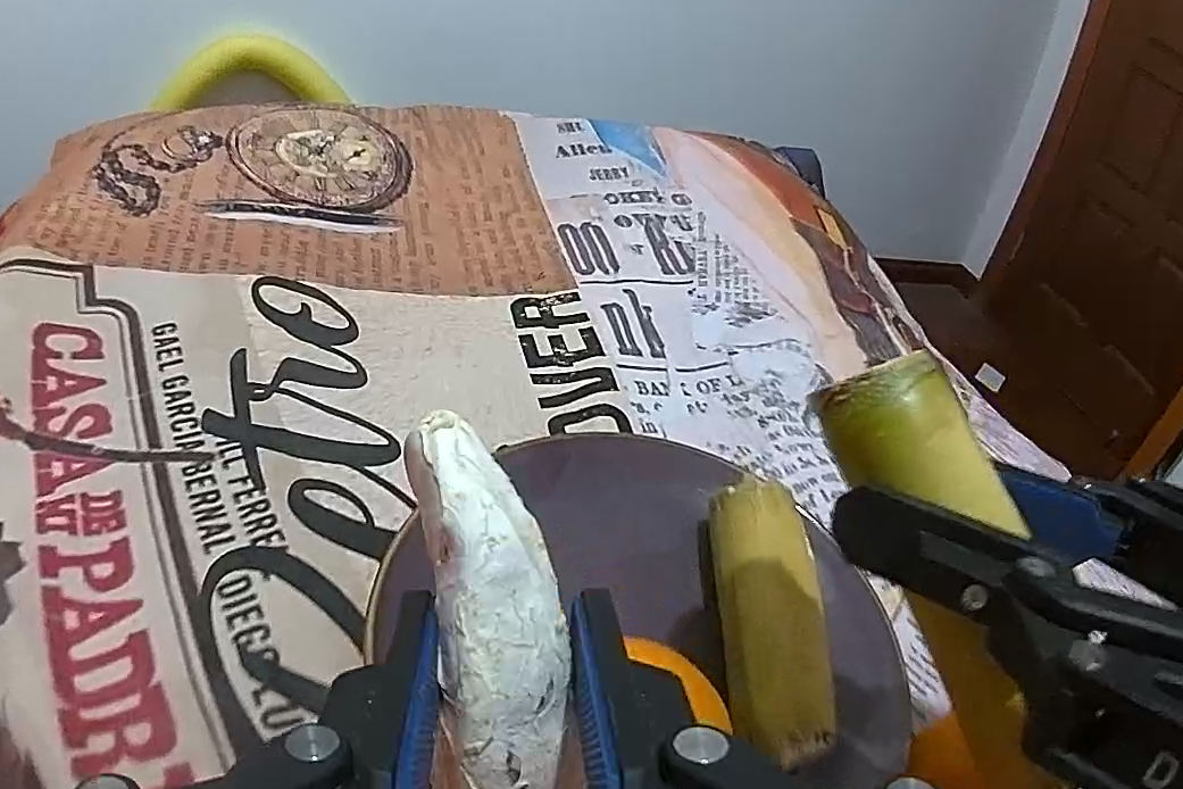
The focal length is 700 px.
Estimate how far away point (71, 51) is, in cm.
86.2
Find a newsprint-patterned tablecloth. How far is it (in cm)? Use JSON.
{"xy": [111, 496], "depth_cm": 24.3}
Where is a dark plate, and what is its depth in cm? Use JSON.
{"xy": [623, 496], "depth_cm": 26.6}
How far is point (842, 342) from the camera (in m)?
0.387
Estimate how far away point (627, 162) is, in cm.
49.3
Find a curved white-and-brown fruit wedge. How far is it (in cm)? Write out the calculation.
Pixel: (493, 644)
Edges: (439, 643), (567, 632)
Span in pixels = √((567 - 439)² + (643 - 632)²) = 128 px
Real span ≈ 2.1 cm
Depth = focal length · real span / span in pixels = 700 · 2.1 / 128 = 11.5 cm
